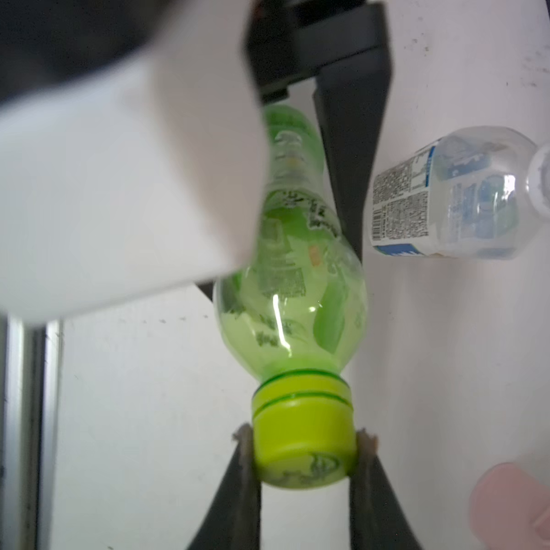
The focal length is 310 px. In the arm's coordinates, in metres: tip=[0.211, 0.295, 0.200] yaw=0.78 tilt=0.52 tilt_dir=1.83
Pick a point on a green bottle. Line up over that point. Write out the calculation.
Green bottle: pixel (289, 304)
Going straight down, the gripper lands at: (306, 449)
Offset right in the picture ~ -0.005 m
Offset up in the picture ~ 0.042 m
Picture right, in the arm's axes = (cos(yaw), sin(yaw)) = (cos(0.78), sin(0.78)) = (0.711, 0.703)
Picture up, in the arm's axes = (-sin(yaw), cos(yaw)) = (-0.703, 0.711)
Move = offset right * picture right + offset up * picture up = -0.005 * (0.711, 0.703) + 0.042 * (-0.703, 0.711) = (-0.033, 0.026) m
Goal = tip + move = (0.211, 0.295) + (-0.033, 0.026) = (0.178, 0.321) m
Distance to move = sqrt((-0.033)**2 + 0.026**2) = 0.042 m
Lined up before moving (within 0.02 m)? 0.042 >= 0.02, so no
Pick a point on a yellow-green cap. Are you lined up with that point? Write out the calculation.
Yellow-green cap: pixel (302, 404)
Going straight down, the gripper lands at: (306, 449)
Offset right in the picture ~ -0.004 m
Offset up in the picture ~ 0.017 m
Picture right, in the arm's axes = (cos(yaw), sin(yaw)) = (cos(0.78), sin(0.78)) = (0.711, 0.703)
Picture up, in the arm's axes = (-sin(yaw), cos(yaw)) = (-0.703, 0.711)
Move = offset right * picture right + offset up * picture up = -0.004 * (0.711, 0.703) + 0.017 * (-0.703, 0.711) = (-0.015, 0.009) m
Goal = tip + move = (0.211, 0.295) + (-0.015, 0.009) = (0.196, 0.304) m
Distance to move = sqrt((-0.015)**2 + 0.009**2) = 0.017 m
Lined up (within 0.02 m)? 0.017 < 0.02, so yes
